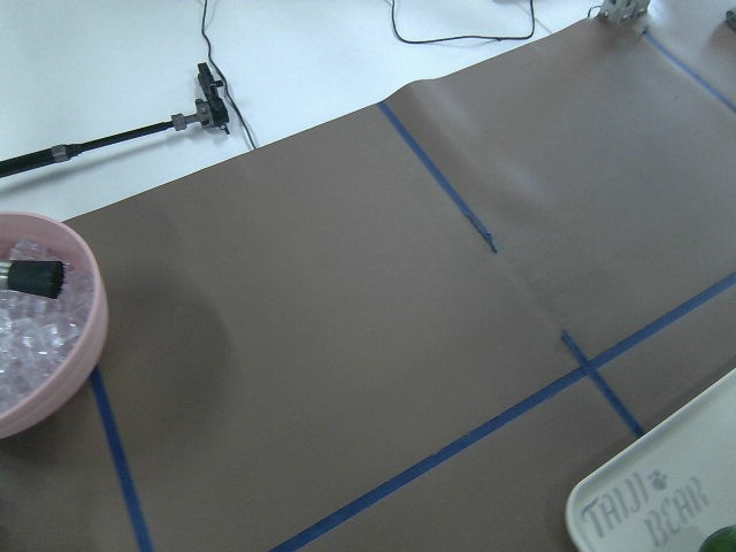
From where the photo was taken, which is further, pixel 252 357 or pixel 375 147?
pixel 375 147

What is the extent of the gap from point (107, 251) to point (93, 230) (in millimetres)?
33

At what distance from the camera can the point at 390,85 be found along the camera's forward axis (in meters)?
0.73

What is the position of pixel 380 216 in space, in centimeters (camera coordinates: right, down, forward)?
(1.2, -6.8, 58.0)

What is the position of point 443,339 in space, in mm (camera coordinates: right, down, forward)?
(71, 58, 510)

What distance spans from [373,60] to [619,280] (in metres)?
0.45

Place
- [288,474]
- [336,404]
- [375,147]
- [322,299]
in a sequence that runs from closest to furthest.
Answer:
[288,474] < [336,404] < [322,299] < [375,147]

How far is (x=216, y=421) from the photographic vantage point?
0.47 meters

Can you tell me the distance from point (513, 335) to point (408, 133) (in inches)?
10.87

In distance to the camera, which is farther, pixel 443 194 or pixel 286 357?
pixel 443 194

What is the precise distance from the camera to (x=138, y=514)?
42.7 centimetres

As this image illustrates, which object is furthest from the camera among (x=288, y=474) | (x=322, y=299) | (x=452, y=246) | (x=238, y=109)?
(x=238, y=109)

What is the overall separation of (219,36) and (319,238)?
1.339 feet

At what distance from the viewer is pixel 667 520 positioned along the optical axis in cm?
43.2

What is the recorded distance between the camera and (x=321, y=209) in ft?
1.91

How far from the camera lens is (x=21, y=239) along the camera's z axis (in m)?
0.47

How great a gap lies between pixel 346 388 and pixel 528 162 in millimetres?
342

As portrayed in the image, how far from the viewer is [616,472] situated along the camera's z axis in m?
0.45

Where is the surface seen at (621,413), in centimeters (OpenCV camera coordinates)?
(22.6, 12.0, 47.8)

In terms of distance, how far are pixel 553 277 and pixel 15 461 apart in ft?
1.70

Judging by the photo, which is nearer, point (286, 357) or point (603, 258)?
point (286, 357)

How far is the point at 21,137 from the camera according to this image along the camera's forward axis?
686 millimetres

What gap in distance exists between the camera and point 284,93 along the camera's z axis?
71.6 cm
